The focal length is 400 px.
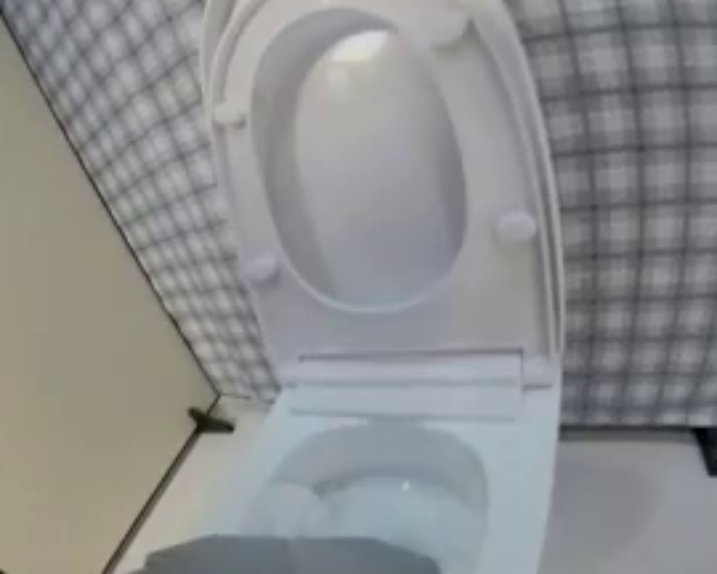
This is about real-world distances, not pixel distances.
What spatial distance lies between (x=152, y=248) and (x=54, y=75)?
0.550 metres

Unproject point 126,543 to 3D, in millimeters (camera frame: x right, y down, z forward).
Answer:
(-651, 697, 843)

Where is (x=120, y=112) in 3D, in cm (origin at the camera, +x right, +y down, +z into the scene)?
(-53.1, -44.3, 86.3)

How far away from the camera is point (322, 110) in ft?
1.603

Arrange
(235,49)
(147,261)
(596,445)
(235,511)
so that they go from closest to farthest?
1. (235,511)
2. (235,49)
3. (596,445)
4. (147,261)

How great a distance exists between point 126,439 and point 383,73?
107.5cm

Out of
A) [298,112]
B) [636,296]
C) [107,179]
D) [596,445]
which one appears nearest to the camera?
[298,112]

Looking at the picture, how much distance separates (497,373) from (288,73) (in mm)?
417

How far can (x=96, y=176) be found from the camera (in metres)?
1.026

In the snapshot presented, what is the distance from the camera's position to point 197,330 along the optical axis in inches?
47.12

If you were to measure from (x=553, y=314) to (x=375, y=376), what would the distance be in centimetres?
22.2

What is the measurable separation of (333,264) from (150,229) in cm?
73.8

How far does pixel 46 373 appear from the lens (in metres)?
0.807

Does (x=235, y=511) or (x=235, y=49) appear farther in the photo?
(x=235, y=49)

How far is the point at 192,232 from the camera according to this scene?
38.20 inches

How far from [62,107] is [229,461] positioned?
44.56 inches

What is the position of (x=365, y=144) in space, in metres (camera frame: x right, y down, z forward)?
(0.010, -0.166, 0.486)

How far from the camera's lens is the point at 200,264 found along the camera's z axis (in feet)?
3.357

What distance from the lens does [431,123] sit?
0.451m

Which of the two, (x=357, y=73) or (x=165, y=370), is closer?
(x=357, y=73)

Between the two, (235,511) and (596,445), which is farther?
(596,445)

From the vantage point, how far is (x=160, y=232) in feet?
3.389

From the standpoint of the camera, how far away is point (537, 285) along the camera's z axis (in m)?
0.424
